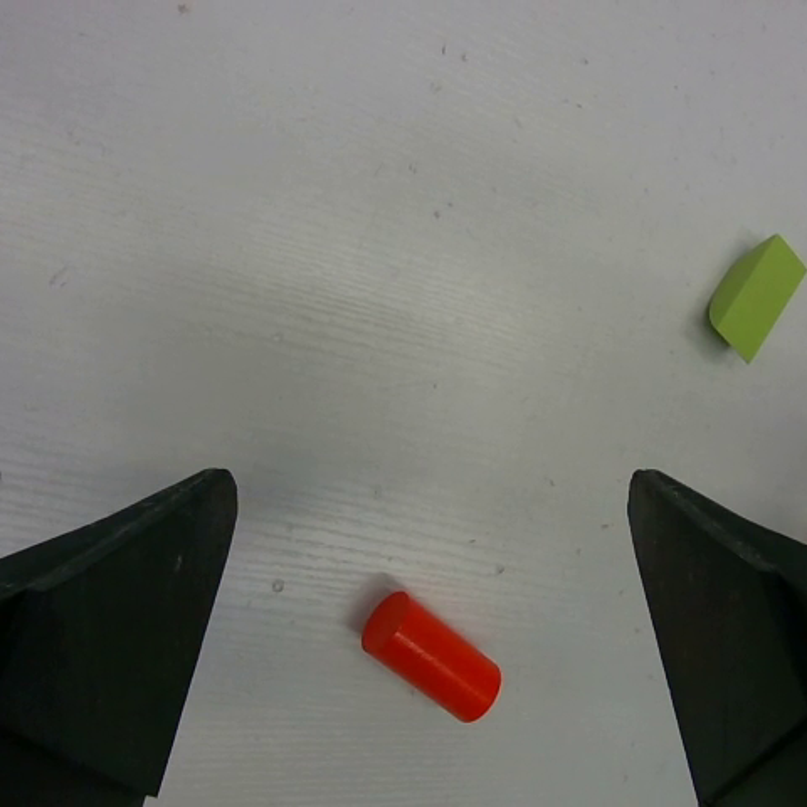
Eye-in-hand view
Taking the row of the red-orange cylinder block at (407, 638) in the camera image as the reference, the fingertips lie above it.
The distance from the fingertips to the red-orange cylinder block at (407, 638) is 3.7 inches.
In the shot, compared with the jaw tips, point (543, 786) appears lower.
